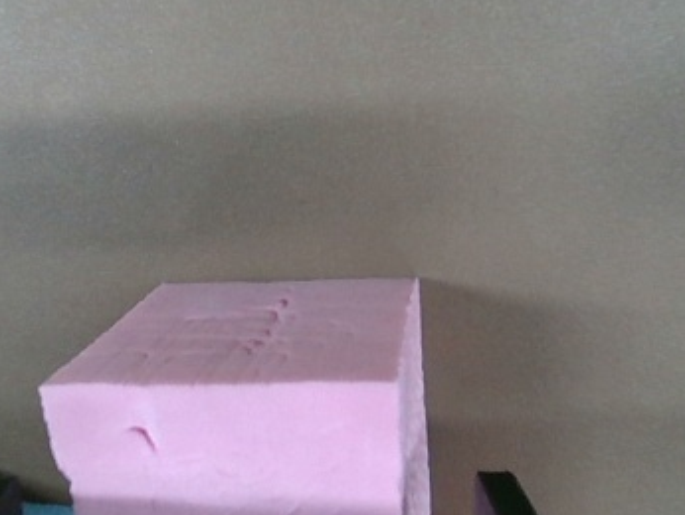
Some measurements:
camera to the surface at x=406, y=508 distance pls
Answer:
13.4 cm
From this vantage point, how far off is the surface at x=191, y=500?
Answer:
13.2 cm
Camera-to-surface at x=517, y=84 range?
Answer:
16.3 cm
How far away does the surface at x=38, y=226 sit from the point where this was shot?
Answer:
19.0 cm
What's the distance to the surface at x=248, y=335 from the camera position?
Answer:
14.8 cm
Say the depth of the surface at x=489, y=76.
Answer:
16.4 cm
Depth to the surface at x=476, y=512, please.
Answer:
15.0 cm
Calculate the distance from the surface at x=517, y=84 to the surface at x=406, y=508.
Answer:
8.9 cm
